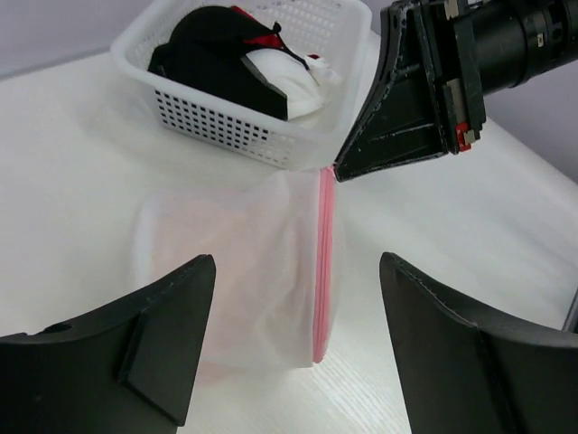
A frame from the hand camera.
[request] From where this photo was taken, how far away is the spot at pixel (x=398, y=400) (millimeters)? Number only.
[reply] 348
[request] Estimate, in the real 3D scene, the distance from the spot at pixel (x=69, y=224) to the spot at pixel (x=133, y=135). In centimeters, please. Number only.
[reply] 13.9
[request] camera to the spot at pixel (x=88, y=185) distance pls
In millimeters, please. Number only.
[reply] 386
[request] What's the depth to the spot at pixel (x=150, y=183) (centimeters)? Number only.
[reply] 40.7
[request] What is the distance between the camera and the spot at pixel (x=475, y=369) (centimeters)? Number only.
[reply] 6.9
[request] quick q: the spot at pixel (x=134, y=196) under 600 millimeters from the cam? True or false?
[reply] true
